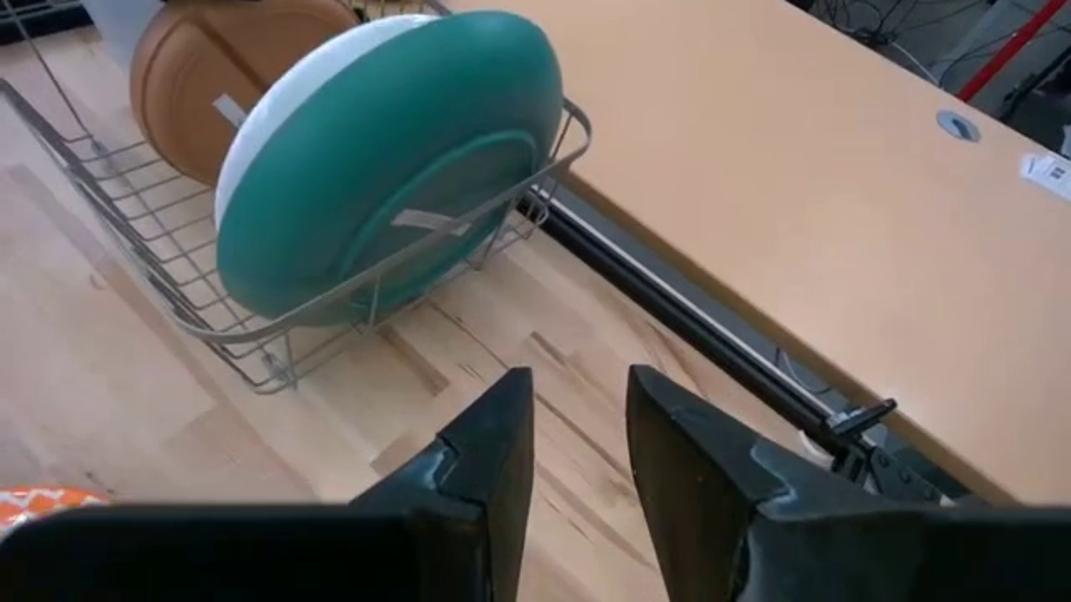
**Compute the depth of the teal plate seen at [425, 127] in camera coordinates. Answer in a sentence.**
Seen from the camera, the teal plate seen at [425, 127] lies at a depth of 0.256 m.

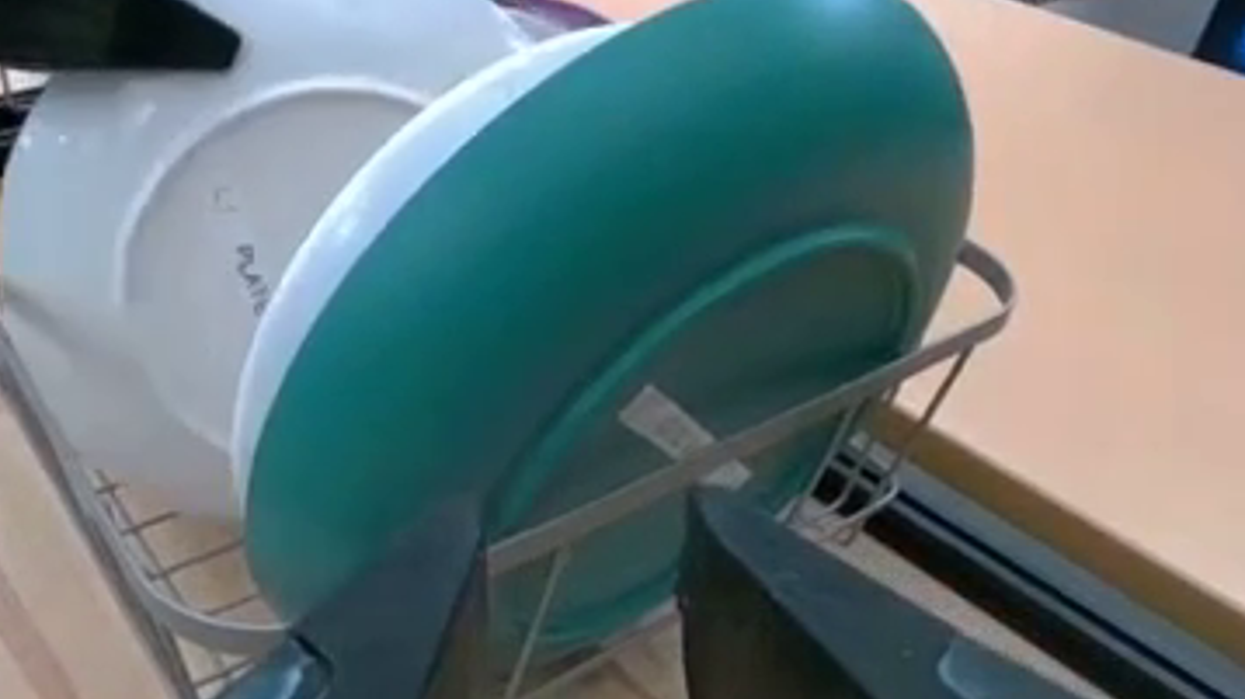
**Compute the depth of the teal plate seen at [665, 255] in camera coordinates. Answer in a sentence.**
Seen from the camera, the teal plate seen at [665, 255] lies at a depth of 0.248 m.

